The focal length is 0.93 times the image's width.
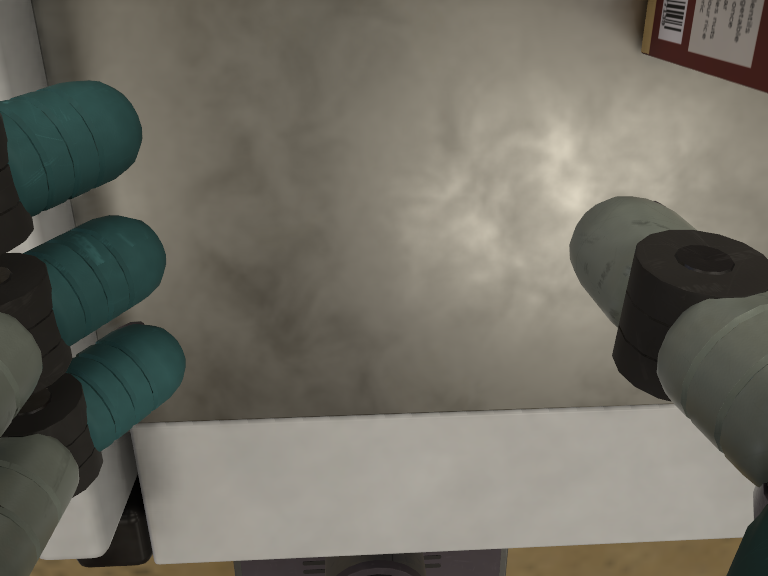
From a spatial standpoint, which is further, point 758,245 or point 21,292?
point 758,245

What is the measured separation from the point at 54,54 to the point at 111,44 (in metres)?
0.033

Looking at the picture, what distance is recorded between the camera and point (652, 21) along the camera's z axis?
403 millimetres

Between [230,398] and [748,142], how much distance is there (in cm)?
37.9

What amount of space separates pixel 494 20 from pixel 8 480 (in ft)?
1.140

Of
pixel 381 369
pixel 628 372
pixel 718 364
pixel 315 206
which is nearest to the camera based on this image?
pixel 718 364

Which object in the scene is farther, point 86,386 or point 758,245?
point 758,245

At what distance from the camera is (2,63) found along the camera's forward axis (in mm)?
359

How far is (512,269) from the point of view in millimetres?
475

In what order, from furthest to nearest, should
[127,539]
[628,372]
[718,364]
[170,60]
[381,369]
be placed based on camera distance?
[127,539] → [381,369] → [170,60] → [628,372] → [718,364]

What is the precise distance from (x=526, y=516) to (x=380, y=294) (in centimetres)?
22.7

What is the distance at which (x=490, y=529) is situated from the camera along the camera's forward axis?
22.38 inches

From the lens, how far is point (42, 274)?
16.6 cm

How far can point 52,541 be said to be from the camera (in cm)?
47.9

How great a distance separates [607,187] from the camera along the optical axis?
45.5 centimetres

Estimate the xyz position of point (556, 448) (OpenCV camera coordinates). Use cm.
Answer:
(12.9, 12.0, 53.9)

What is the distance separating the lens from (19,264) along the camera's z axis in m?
0.170

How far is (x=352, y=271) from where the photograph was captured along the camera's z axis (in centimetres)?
46.9

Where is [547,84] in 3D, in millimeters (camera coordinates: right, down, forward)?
(97, -121, 426)

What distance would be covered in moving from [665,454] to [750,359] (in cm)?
44.4

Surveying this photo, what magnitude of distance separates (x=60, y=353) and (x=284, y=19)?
28.4cm

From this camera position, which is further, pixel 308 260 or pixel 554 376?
pixel 554 376

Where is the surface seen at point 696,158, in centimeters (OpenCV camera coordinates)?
(19.6, -8.1, 45.0)
